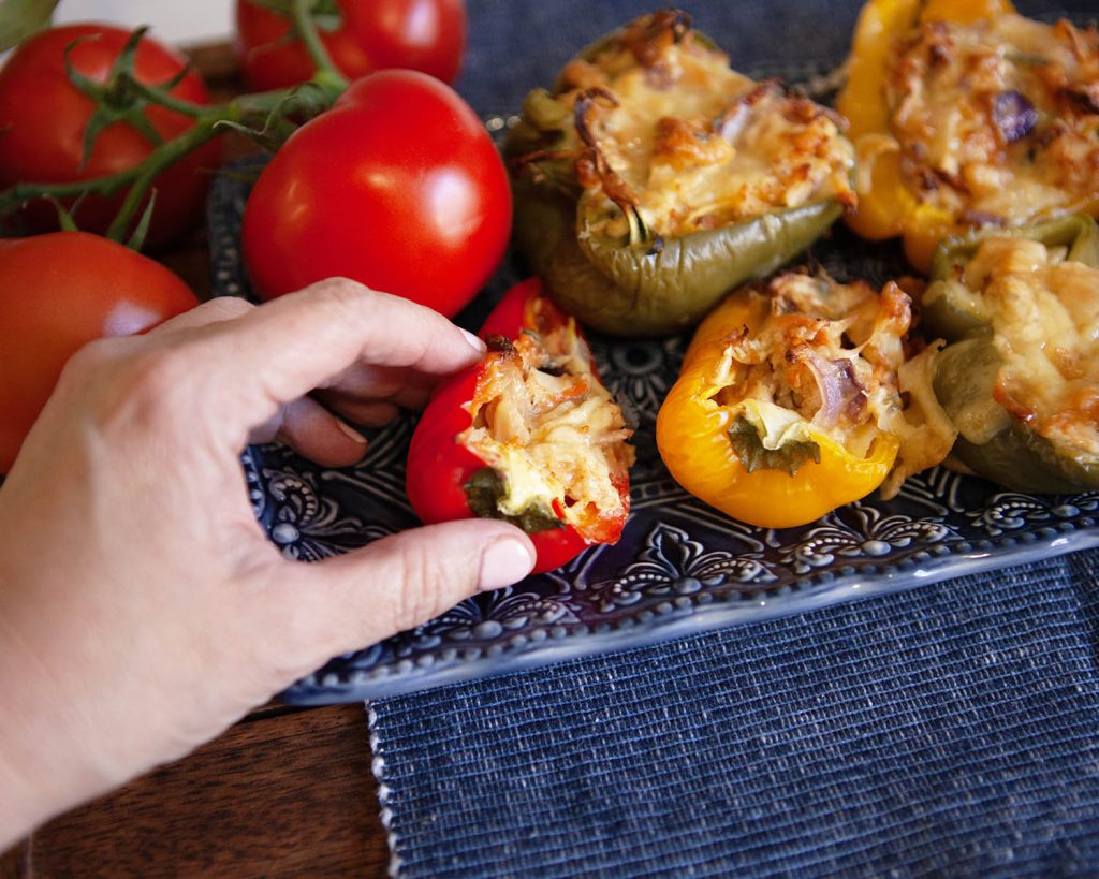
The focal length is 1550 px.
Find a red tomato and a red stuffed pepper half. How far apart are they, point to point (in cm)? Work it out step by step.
Red tomato: at (382, 198), depth ≈ 37.5 cm
Red stuffed pepper half: at (527, 436), depth ≈ 36.7 cm
Offset in the image plane ≈ 6.7 cm
Depth offset = 37.5 − 36.7 = 0.8 cm
Straight-line distance = √(offset in the image plane² + depth offset²) = √(6.7² + 0.8²) = 6.7 cm
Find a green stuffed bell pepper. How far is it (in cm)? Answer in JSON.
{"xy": [670, 177], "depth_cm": 39.4}
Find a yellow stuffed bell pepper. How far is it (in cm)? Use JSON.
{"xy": [799, 403], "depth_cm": 37.4}
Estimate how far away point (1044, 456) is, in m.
0.36
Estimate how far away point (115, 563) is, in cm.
31.0
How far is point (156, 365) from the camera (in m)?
0.32
